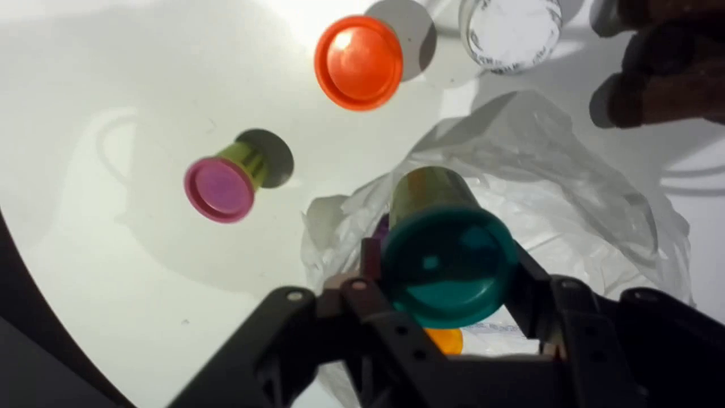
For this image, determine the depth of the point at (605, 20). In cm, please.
Around 24.8 cm.
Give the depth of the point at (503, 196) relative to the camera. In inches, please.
Estimated at 12.2 in.
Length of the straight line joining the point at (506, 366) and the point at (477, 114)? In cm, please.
The distance is about 22.4 cm.
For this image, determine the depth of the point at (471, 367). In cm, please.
Approximately 9.2 cm.
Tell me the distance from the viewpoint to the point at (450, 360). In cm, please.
Roughly 8.8 cm.
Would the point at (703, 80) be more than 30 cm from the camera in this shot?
no
